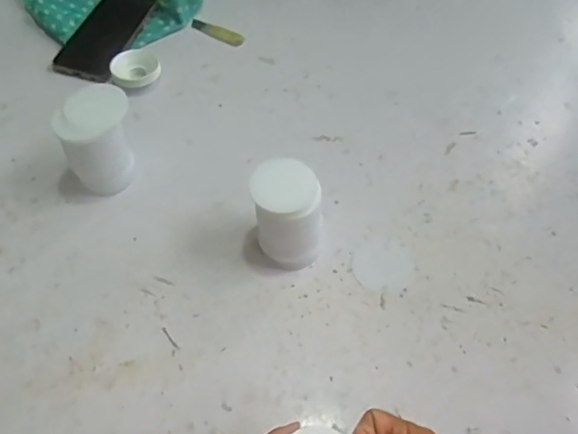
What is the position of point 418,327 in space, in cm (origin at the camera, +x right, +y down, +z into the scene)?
(11.7, 10.0, 48.2)

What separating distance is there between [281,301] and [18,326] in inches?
9.37

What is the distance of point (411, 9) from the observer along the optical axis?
75.9 centimetres

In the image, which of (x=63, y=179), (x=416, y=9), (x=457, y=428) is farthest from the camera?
(x=416, y=9)

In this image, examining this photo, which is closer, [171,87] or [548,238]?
[548,238]

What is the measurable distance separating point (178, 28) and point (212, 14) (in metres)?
0.054

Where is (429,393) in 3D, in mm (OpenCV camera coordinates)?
(118, 147, 447)

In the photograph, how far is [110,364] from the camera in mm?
461

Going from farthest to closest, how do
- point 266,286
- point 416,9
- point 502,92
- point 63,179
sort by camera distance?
point 416,9
point 502,92
point 63,179
point 266,286

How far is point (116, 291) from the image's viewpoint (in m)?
0.499

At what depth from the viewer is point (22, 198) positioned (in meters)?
0.562

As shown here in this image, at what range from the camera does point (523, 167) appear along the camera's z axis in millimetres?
593

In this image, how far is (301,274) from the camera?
0.511 metres

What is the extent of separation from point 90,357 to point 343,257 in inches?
9.76

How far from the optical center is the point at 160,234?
537 millimetres

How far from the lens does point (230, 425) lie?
431mm

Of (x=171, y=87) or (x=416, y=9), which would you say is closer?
(x=171, y=87)

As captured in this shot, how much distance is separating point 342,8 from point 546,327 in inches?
19.90

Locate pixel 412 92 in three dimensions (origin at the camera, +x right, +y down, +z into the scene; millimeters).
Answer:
(154, -154, 664)

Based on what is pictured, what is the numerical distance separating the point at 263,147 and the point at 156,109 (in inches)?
5.78

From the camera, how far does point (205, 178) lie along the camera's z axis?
58.2 centimetres

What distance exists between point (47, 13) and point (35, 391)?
49.6 cm

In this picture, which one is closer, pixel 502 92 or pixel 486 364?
pixel 486 364
